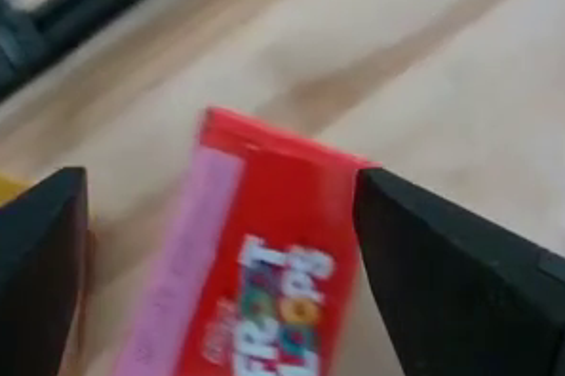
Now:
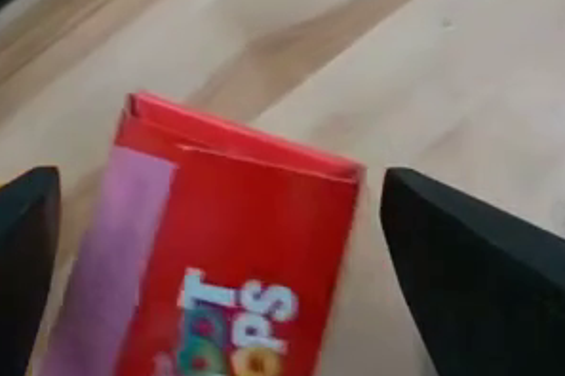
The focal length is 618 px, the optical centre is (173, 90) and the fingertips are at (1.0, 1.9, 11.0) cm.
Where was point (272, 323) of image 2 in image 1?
[313, 280]
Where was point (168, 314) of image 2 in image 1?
[232, 269]
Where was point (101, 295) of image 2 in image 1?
[183, 253]
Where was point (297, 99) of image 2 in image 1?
[329, 136]
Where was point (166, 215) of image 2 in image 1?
[234, 196]
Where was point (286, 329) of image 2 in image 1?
[324, 285]
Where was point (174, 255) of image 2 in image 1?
[239, 225]
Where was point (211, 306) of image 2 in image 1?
[266, 265]
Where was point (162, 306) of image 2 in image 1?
[228, 263]
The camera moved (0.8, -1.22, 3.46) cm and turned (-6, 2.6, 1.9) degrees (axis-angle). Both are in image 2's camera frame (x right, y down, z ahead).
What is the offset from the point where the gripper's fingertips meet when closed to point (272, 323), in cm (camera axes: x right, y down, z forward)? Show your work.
Same point in image 1: (313, 280)
Lens distortion: small
With the camera's turn undone = (313, 280) rotated by (6, -2.6, -1.9) degrees = (286, 206)
Shift in y = 206 − 323 = -117 px
Pixels from centre = 206 − 90 = 116 px
Depth = (focal length × move down − pixels from centre × move ahead) ÷ shift = (618 × (-1.22) − 116 × 3.46) ÷ (-117) = (-753.96 − 401.36) ÷ (-117) = -1155.32 ÷ (-117) = 9.9 cm
Right of the camera = (x − centre x) × depth ÷ focal length = (272 − 173) × 9.9 ÷ 618 = 1.6 cm
Down from the camera = (y − centre y) × depth ÷ focal length = (323 − 90) × 9.9 ÷ 618 = 3.7 cm
From the fingertips = (right, down, depth) − fingertips = (1.6, 3.7, 9.9) − (1.0, 1.9, 11.0) = (0.6, 1.8, -1.1) cm
Between the fingers? maybe
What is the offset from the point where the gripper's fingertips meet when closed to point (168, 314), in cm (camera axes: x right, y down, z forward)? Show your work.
Same point in image 1: (232, 269)
Lens distortion: small
With the camera's turn undone = (232, 269) rotated by (6, -2.6, -1.9) degrees = (207, 199)
Shift in y = 199 − 314 = -115 px
Pixels from centre = 199 − 90 = 109 px
Depth = (focal length × move down − pixels from centre × move ahead) ÷ shift = (618 × (-1.22) − 109 × 3.46) ÷ (-115) = (-753.96 − 377.14) ÷ (-115) = -1131.1 ÷ (-115) = 9.8 cm
Right of the camera = (x − centre x) × depth ÷ focal length = (168 − 173) × 9.8 ÷ 618 = -0.1 cm
Down from the camera = (y − centre y) × depth ÷ focal length = (314 − 90) × 9.8 ÷ 618 = 3.6 cm
From the fingertips = (right, down, depth) − fingertips = (-0.1, 3.6, 9.8) − (1.0, 1.9, 11.0) = (-1.1, 1.7, -1.2) cm
Between the fingers? maybe
